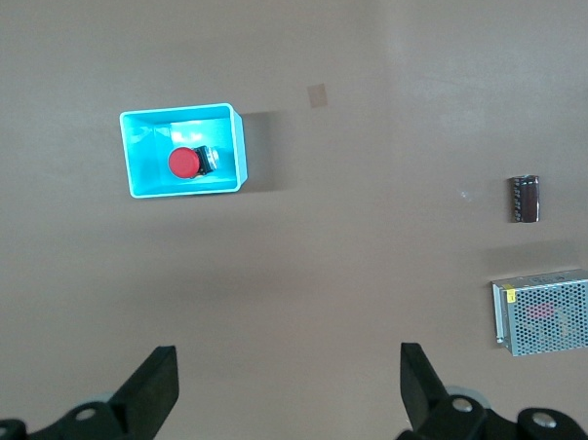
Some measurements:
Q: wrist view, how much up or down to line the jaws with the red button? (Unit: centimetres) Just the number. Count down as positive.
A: -10.0
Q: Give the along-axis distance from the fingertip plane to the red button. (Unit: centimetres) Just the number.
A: 30.8
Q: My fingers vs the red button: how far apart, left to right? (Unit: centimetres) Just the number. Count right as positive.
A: -15.2
